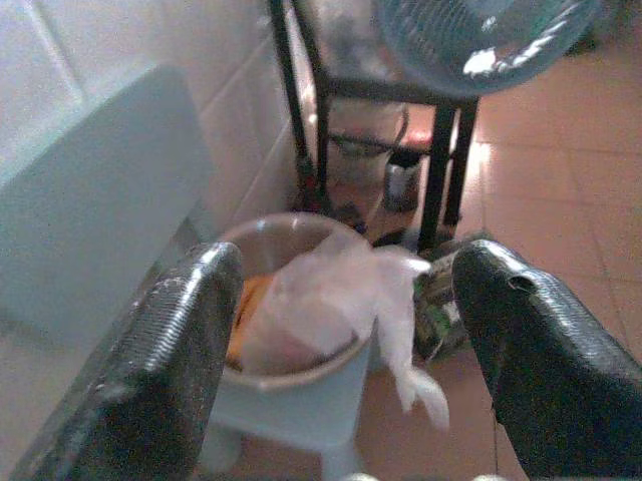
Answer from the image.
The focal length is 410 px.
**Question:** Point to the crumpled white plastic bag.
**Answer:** (x=332, y=296)

